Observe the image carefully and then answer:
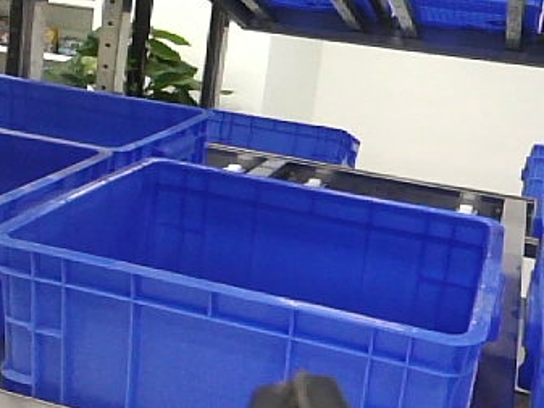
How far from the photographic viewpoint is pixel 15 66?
5.166ft

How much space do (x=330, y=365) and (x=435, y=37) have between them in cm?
198.1

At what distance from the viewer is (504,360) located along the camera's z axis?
2.869 feet

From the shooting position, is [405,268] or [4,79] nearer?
[405,268]

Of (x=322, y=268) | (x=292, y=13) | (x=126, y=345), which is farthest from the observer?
(x=292, y=13)

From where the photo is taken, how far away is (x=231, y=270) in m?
0.961

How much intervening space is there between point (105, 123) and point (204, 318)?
30.10 inches

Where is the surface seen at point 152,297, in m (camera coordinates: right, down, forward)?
(-0.098, 0.077, 0.652)

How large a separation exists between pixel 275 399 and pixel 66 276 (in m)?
0.594

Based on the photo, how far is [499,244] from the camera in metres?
0.792

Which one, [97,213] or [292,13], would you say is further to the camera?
[292,13]

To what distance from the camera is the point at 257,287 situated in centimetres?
95.5

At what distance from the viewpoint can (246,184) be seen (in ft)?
3.058

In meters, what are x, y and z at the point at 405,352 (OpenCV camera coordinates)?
(0.101, 0.112, 0.594)

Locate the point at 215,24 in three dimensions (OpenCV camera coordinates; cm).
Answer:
(-17.8, -56.5, 252.9)

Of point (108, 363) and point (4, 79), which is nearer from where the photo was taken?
point (108, 363)

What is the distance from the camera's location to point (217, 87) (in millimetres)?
2592

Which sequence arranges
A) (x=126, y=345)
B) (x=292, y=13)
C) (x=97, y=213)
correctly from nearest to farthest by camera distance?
(x=126, y=345)
(x=97, y=213)
(x=292, y=13)

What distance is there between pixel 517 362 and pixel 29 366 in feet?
1.696

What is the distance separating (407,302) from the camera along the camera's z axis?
901 mm

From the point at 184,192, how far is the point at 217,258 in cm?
8.9

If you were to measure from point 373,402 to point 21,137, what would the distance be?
1.982 ft

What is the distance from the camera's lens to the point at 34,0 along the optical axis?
1558 mm
